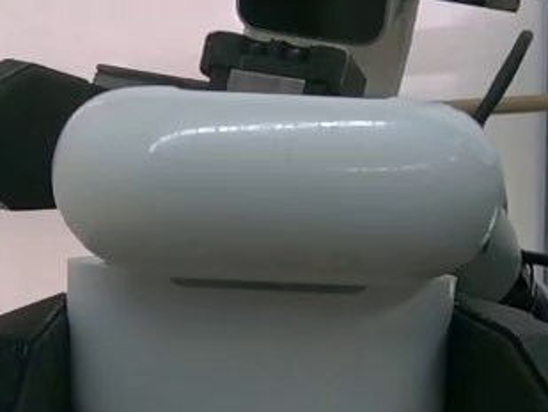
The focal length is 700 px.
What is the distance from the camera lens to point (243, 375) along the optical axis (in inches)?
3.44

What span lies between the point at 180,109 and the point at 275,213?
1.6 centimetres

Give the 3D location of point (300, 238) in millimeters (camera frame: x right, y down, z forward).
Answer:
(3, 4, 77)

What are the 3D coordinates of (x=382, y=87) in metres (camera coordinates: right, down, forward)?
(0.028, -0.031, 0.194)

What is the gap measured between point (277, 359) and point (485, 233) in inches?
1.13

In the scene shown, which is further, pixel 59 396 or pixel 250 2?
pixel 250 2

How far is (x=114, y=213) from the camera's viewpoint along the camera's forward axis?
75 mm

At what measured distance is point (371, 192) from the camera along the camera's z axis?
7.6 centimetres

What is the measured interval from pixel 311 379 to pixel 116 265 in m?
0.028

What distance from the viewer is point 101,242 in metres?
0.077

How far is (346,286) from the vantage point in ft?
0.286

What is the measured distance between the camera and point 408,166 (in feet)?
0.251

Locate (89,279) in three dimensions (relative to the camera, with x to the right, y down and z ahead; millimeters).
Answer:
(-23, 9, 86)

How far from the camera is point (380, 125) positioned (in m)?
0.078

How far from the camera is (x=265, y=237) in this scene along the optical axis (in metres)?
0.077

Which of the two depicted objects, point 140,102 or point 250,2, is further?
point 250,2

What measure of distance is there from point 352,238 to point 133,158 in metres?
0.025

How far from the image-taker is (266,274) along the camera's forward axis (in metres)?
0.082

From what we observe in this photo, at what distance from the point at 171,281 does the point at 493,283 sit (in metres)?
0.226
